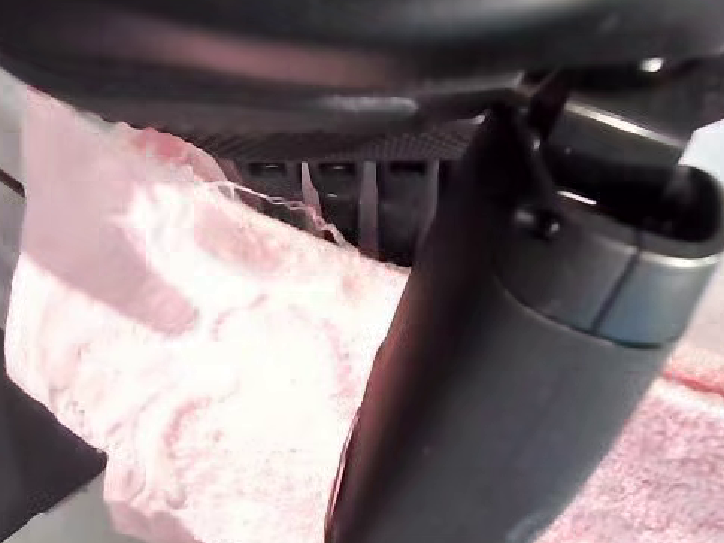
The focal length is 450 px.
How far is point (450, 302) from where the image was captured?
0.061m

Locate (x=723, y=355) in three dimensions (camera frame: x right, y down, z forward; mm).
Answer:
(117, 27, 140)

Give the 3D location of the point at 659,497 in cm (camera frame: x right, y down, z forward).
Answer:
(7.8, 5.9, 11.4)

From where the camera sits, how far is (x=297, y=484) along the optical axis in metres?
0.184

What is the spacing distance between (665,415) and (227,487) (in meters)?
0.172

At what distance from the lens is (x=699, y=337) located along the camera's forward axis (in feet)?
0.466

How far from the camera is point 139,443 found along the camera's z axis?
220 millimetres

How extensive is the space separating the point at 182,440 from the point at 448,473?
0.560 feet

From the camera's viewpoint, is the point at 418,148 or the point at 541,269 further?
the point at 418,148

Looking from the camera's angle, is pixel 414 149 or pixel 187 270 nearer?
pixel 414 149

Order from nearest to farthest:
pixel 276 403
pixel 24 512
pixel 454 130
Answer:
pixel 454 130
pixel 276 403
pixel 24 512

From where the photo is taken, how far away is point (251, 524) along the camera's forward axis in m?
0.200

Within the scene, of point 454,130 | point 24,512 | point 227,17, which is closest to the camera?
point 227,17

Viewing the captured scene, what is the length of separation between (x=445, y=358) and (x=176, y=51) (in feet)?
0.160

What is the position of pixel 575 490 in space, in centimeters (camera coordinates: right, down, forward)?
(3.3, 3.4, 6.9)

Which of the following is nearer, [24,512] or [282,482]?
[282,482]

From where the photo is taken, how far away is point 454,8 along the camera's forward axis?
4.0cm

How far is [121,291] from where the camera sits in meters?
0.206

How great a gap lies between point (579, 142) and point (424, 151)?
3.4cm

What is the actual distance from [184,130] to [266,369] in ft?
0.444

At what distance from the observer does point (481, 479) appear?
68 mm

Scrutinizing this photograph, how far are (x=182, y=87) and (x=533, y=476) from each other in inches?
2.73

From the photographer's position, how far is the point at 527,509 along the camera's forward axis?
71 mm
